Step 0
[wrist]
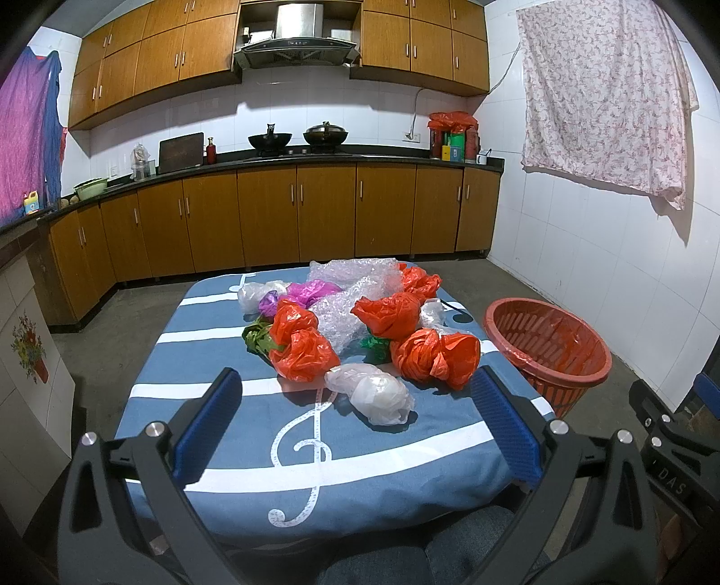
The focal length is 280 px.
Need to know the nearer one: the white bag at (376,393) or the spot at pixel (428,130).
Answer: The white bag at (376,393)
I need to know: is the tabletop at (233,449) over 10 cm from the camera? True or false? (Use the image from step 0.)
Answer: True
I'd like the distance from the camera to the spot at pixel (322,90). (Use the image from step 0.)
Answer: 175.6 cm
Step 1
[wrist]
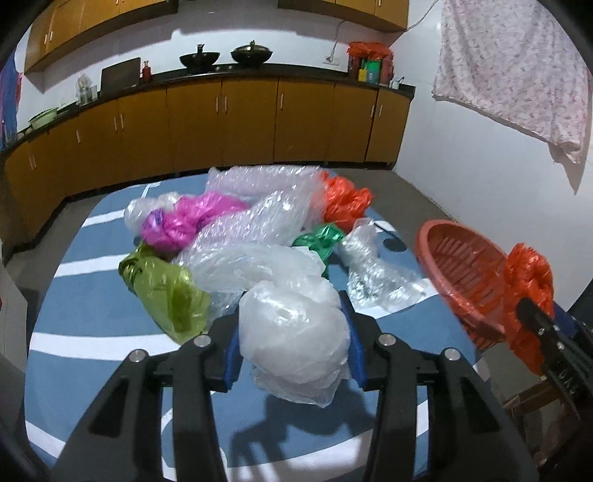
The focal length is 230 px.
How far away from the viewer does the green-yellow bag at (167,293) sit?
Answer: 16.0 cm
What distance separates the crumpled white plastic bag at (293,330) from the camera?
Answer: 8.3 cm
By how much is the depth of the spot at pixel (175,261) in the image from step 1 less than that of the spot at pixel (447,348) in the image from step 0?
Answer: 8.1 cm
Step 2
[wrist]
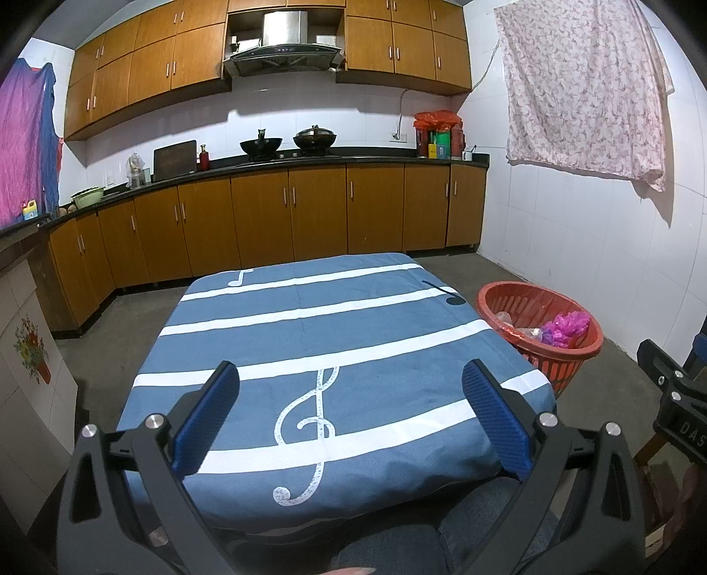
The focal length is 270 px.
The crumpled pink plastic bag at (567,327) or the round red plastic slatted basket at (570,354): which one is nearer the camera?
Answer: The round red plastic slatted basket
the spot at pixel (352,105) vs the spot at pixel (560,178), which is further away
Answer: The spot at pixel (352,105)
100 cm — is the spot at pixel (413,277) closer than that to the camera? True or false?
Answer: True
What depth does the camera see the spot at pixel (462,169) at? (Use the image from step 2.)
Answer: 181.1 cm
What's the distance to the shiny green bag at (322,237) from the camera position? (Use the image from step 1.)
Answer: 25.4 cm
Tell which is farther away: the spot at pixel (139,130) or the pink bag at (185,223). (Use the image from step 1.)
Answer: The spot at pixel (139,130)
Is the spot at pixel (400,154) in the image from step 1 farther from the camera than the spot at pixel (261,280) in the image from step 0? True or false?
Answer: True
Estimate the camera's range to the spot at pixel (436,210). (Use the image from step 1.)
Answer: 149.1 cm
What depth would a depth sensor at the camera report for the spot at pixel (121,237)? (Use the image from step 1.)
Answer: 27.9 cm
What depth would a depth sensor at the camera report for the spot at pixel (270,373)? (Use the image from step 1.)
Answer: 8.1 cm
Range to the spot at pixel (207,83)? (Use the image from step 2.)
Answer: 129.8 cm
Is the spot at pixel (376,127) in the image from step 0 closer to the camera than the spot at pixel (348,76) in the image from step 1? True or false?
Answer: False
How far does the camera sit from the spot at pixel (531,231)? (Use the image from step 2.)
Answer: 154.4 cm
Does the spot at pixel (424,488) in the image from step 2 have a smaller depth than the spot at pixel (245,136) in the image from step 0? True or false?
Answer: True
